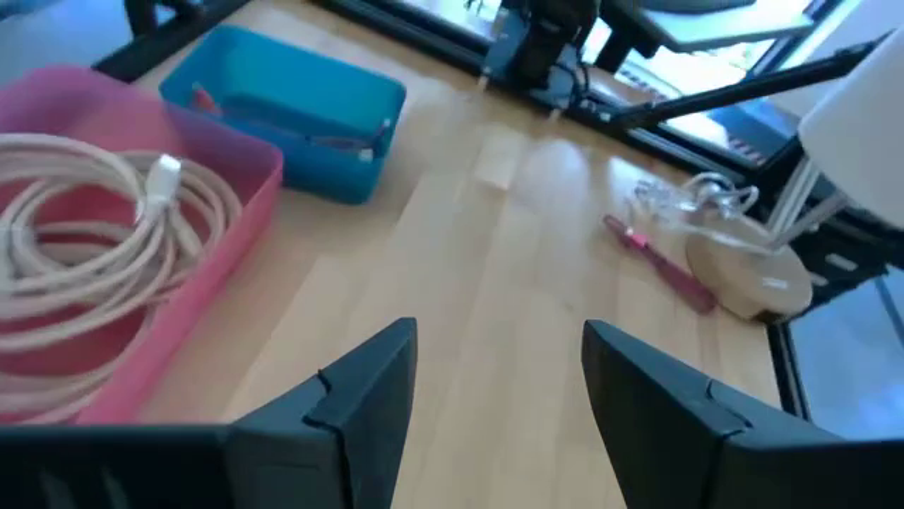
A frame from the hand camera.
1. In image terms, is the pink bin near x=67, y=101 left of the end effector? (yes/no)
yes
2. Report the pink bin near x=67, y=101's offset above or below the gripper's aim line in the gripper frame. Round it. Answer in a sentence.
The TCP, moving up or down in the gripper's frame to center on the pink bin near x=67, y=101, needs to go 2 in up.
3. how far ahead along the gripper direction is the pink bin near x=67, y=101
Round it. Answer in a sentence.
The pink bin near x=67, y=101 lies ahead of the gripper tips, along the gripper axis, by 11 in.
